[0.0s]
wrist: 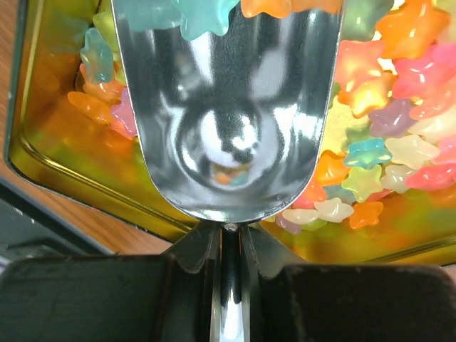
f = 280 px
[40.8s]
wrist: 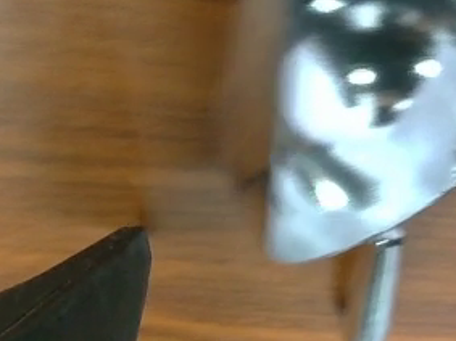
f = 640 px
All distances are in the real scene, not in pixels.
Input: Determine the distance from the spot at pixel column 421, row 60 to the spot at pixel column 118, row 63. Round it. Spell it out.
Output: Six centimetres.
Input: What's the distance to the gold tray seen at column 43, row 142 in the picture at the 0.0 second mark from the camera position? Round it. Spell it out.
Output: Eleven centimetres.
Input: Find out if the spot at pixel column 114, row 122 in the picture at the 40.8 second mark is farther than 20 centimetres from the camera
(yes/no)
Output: No.
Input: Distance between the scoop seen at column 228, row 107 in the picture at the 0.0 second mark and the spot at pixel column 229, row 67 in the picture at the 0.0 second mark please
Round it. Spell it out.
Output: One centimetre.
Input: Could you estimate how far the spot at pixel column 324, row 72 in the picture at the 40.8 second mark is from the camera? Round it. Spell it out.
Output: Eleven centimetres.
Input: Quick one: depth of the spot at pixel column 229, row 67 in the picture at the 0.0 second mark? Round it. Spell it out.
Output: Eight centimetres.
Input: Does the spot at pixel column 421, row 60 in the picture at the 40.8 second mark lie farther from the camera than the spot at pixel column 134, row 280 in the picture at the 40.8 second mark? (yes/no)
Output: No.
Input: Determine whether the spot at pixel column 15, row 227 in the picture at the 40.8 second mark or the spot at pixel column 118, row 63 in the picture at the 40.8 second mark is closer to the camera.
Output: The spot at pixel column 118, row 63 in the picture at the 40.8 second mark.
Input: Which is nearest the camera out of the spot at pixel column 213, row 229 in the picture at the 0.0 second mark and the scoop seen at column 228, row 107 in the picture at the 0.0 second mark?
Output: The scoop seen at column 228, row 107 in the picture at the 0.0 second mark.
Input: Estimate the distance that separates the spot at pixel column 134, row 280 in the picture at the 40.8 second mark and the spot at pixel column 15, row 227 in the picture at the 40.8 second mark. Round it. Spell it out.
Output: Four centimetres.
